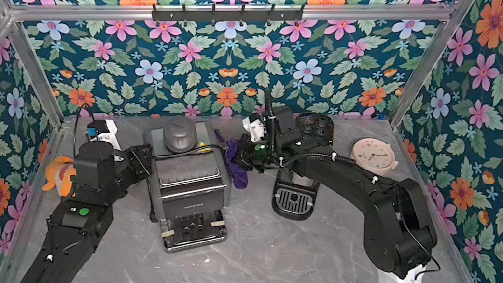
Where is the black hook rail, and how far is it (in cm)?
(215, 16), 93.3 cm
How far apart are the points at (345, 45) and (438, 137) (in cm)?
38.8
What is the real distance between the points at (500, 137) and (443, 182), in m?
0.24
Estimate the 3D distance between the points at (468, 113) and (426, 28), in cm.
26.5
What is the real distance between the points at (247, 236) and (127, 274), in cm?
32.6
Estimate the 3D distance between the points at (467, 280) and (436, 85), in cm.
55.4
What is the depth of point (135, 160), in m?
0.69
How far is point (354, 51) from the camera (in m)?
1.07
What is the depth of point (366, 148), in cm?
110.9
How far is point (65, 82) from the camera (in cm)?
115.0
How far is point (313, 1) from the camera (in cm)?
94.1
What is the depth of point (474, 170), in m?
0.92
